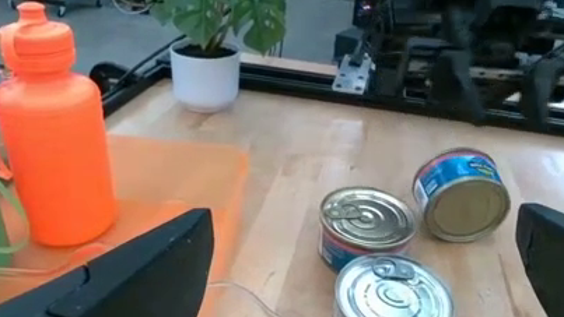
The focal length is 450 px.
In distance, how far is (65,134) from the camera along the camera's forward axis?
0.35m

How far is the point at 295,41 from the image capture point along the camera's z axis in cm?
320.6

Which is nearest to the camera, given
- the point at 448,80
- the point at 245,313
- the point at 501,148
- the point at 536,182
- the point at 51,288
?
the point at 51,288

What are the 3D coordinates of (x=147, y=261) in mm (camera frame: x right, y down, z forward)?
(-22, 17, 79)

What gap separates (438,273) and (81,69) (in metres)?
2.98

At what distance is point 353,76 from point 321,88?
0.244 feet

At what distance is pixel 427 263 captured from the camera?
0.40 metres

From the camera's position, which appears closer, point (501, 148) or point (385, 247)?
point (385, 247)

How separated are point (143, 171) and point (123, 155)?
23mm

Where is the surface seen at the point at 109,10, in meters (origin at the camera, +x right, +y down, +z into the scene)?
(-1.562, -1.358, 4.225)

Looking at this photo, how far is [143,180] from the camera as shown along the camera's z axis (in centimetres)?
45.3

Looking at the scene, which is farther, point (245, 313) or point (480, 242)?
point (480, 242)

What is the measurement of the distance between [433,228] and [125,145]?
0.30 meters

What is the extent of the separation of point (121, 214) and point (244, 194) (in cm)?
12.0

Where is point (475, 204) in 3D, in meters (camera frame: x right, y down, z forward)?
(0.177, 0.042, 0.402)

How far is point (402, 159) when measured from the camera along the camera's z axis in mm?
562

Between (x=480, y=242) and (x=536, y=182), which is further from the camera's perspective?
(x=536, y=182)

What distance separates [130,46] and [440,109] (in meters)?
3.08

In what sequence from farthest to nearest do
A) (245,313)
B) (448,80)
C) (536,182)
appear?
(536,182)
(448,80)
(245,313)

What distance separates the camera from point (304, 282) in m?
0.38

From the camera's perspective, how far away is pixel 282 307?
35.6cm

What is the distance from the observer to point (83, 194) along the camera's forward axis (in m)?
0.38

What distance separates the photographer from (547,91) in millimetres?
409
